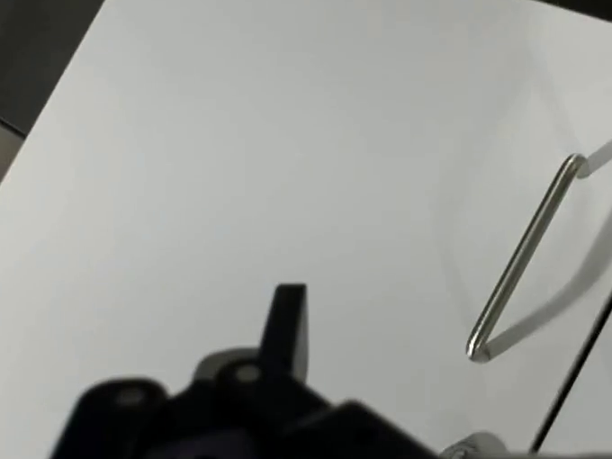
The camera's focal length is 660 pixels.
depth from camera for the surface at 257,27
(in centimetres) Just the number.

42.4

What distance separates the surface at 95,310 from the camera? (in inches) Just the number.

16.6

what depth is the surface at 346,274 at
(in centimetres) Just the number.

35.9

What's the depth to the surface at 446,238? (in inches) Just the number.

13.4

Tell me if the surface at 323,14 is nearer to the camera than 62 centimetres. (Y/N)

Y

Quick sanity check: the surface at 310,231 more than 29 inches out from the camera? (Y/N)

N

